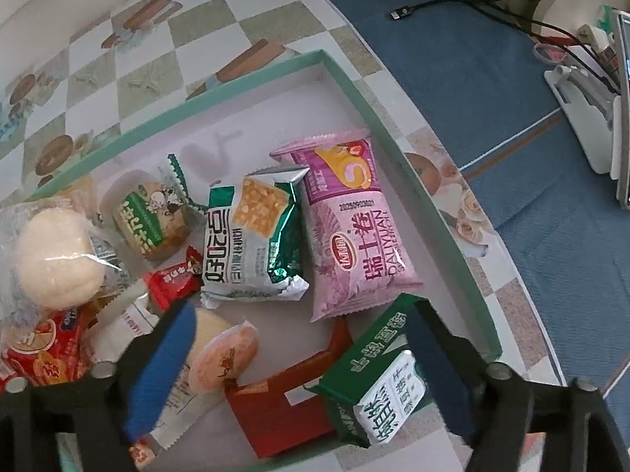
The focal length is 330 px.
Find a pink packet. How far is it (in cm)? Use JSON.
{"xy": [352, 221], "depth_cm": 16.4}
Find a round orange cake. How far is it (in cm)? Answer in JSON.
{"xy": [222, 351], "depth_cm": 15.3}
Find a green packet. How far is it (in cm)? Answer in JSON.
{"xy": [373, 389], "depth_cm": 11.3}
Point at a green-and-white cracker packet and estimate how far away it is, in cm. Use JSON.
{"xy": [254, 238], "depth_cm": 16.3}
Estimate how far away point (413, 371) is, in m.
0.128
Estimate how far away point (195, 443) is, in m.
0.164
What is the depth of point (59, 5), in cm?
28.0
